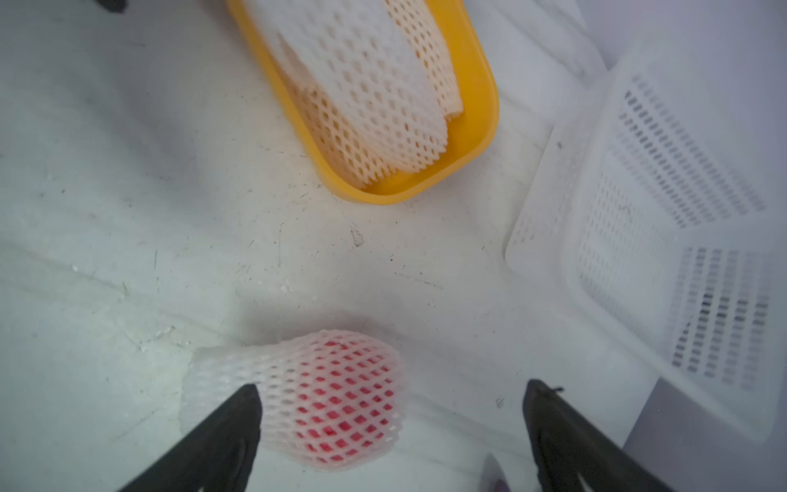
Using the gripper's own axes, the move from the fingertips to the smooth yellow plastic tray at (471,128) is 69 mm to the right, 62 mm up and 190 mm forward.
